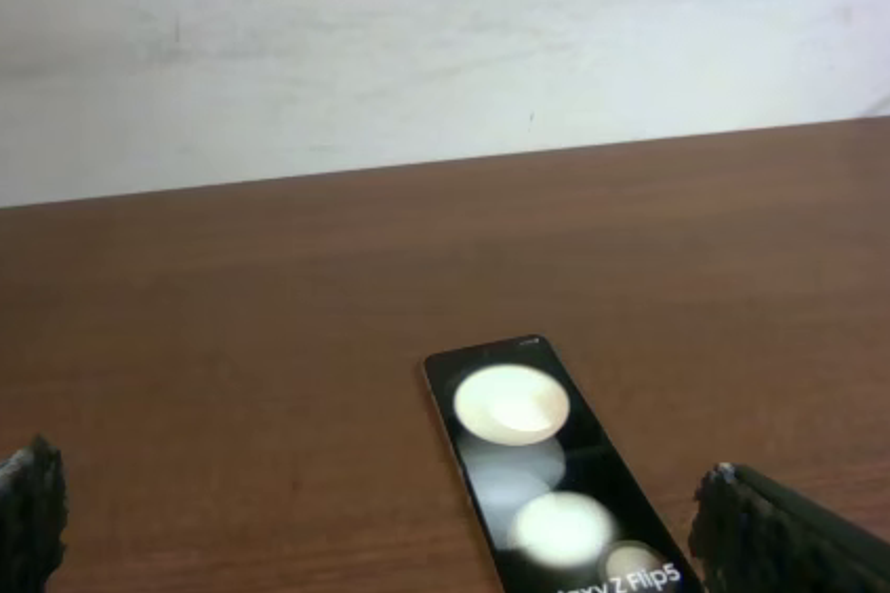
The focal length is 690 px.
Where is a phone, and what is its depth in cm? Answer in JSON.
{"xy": [596, 575], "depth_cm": 26.0}
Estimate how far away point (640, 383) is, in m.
0.352
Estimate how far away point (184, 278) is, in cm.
49.1
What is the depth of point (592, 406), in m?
0.342
